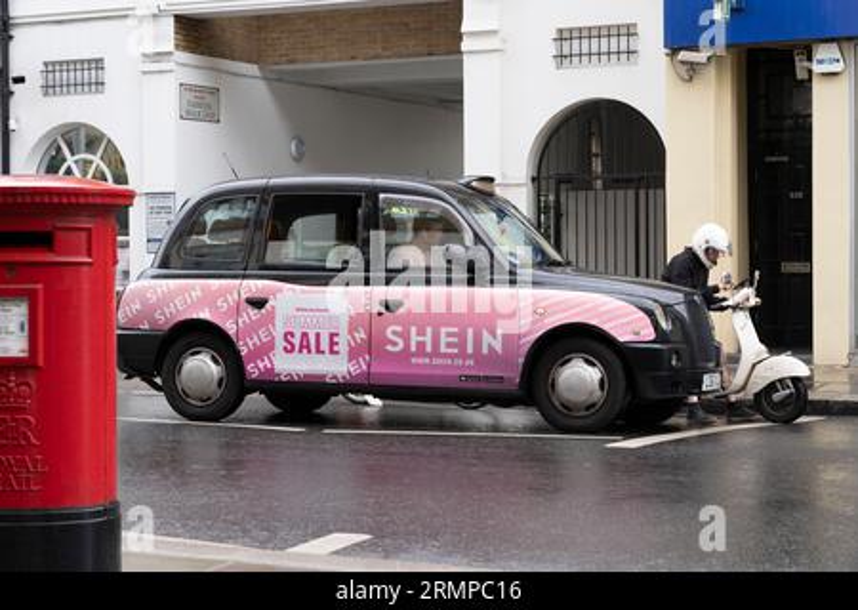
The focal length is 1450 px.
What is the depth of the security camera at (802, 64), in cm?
1598.8
